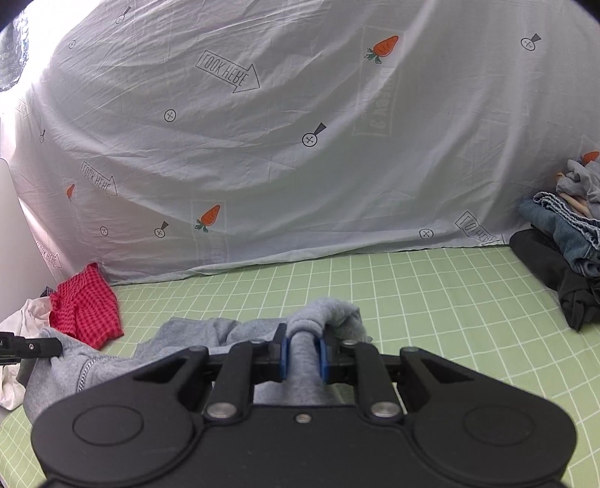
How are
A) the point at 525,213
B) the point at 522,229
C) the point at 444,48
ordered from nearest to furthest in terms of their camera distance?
the point at 444,48, the point at 525,213, the point at 522,229

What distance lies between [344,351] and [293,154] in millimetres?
462

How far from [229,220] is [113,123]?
374 mm

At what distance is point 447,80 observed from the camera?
37.0 centimetres

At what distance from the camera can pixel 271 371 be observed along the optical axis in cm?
9.1

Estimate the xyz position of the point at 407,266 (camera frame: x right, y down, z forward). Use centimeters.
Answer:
(18.5, 1.1, 48.7)

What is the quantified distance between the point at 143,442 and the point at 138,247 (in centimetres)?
69.9

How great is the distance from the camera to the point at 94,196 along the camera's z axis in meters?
0.549

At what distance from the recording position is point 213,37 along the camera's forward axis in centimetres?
37.8

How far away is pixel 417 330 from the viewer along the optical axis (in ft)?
1.154

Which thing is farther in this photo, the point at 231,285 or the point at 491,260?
the point at 231,285

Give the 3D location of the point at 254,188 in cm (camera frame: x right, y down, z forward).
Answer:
(-10.4, -14.3, 53.6)

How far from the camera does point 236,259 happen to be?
0.613 m

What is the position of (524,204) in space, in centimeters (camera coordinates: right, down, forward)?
(41.0, -10.4, 39.9)

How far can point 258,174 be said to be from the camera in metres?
0.521

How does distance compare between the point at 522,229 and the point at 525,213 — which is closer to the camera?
the point at 525,213

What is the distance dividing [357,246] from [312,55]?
0.375 m

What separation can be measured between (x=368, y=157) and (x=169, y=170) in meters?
0.406

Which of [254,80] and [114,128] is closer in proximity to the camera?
[254,80]

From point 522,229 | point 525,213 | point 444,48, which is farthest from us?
point 522,229

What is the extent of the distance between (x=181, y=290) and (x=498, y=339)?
600 mm

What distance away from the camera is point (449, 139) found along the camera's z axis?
423 mm

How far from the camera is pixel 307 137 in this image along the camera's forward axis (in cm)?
47.8
